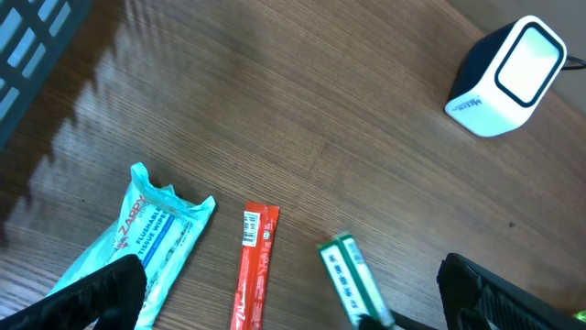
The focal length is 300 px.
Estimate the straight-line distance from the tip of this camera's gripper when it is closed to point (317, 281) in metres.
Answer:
0.241

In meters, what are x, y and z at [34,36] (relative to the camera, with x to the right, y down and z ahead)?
(-0.171, -0.085, 0.194)

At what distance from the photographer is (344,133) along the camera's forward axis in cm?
34.7

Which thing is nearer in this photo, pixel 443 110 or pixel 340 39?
pixel 340 39

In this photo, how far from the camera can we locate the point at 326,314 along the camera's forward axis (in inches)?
12.49

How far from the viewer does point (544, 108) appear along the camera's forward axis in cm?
47.4

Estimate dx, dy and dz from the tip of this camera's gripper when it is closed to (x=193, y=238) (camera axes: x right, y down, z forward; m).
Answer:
(-0.086, 0.030, 0.162)

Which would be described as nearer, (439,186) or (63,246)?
(63,246)

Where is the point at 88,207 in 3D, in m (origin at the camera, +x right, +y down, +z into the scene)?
(-0.178, 0.036, 0.255)

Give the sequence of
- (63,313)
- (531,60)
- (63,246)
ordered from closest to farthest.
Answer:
(63,313), (63,246), (531,60)

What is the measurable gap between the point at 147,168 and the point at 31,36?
0.408ft

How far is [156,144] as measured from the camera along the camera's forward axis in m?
0.278

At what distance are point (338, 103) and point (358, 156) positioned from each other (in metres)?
0.067

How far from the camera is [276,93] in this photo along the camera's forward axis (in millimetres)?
324

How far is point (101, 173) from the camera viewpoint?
260mm

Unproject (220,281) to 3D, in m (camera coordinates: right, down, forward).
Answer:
(-0.071, 0.112, 0.285)

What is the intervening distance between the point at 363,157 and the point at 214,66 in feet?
0.634

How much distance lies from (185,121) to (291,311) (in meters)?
0.219

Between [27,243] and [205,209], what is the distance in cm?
14.1

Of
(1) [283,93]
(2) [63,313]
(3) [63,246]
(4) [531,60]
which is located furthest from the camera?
(4) [531,60]

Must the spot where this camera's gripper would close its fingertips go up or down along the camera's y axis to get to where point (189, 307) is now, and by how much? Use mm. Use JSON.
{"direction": "down", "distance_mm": 98}

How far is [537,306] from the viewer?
0.202 ft

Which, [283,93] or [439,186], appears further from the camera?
[439,186]

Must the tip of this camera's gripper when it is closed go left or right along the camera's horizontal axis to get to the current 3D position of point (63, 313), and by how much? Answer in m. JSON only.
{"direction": "left", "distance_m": 0.049}

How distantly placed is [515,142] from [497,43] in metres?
0.170

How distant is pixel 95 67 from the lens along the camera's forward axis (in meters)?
0.267

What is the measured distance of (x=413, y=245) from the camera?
14.33 inches
